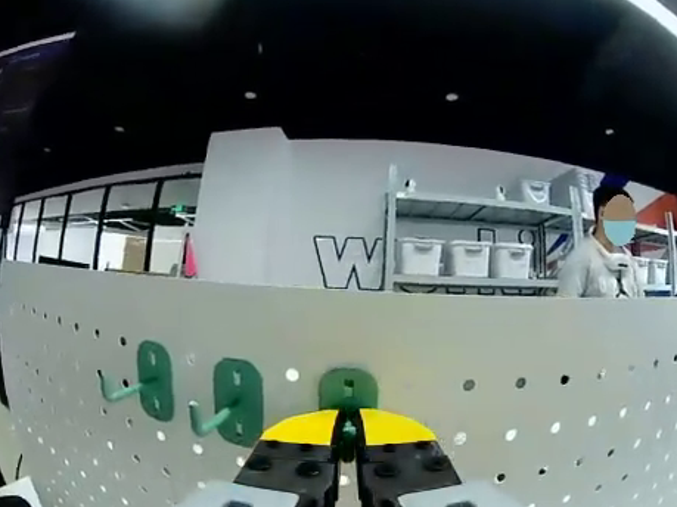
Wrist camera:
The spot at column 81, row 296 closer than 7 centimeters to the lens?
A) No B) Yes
A) No
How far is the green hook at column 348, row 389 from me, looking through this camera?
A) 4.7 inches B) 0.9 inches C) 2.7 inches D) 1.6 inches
A) 4.7 inches
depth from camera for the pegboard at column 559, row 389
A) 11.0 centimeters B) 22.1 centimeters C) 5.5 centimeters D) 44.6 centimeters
A) 11.0 centimeters
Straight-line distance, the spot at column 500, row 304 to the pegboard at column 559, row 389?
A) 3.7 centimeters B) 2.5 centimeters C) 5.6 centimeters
C) 5.6 centimeters
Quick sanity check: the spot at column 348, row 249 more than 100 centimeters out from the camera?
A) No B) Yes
B) Yes
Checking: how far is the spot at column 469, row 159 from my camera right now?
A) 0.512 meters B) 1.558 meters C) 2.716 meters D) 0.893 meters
C) 2.716 meters
